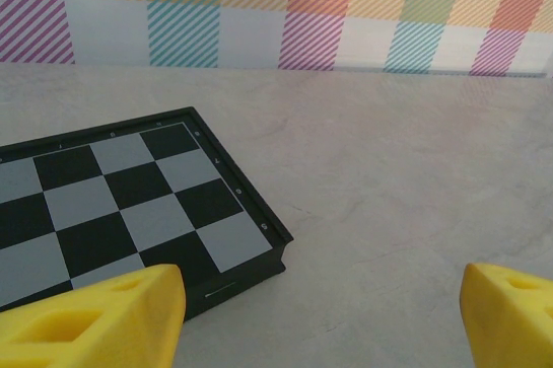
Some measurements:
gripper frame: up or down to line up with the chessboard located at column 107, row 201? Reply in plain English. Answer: You'd move down.
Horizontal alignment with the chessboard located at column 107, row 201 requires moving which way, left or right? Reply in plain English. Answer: Left for the chessboard located at column 107, row 201.
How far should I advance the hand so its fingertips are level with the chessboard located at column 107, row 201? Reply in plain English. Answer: 17.0 centimeters forward.
